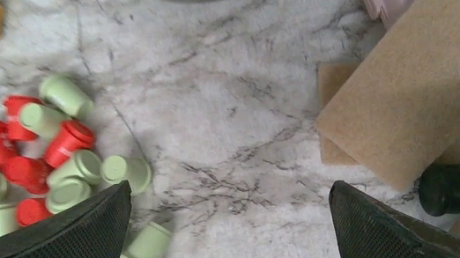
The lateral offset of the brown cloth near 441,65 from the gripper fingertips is 7 in right.
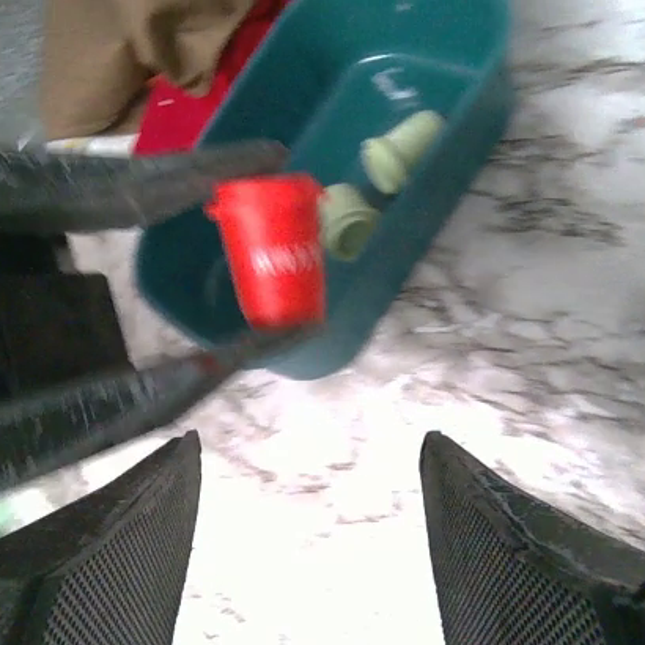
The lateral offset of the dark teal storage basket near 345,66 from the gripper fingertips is 1 in right.
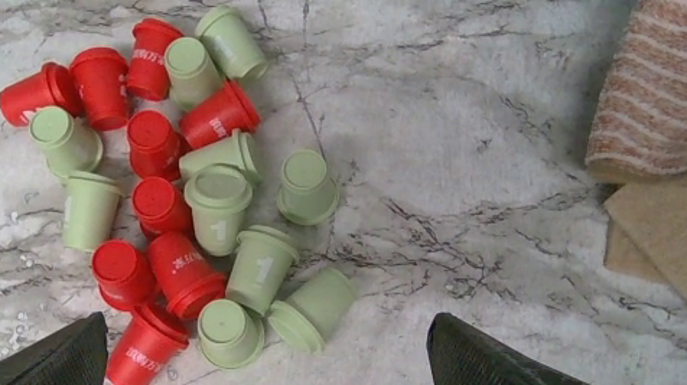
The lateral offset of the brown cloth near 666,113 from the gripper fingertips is 8 in right.
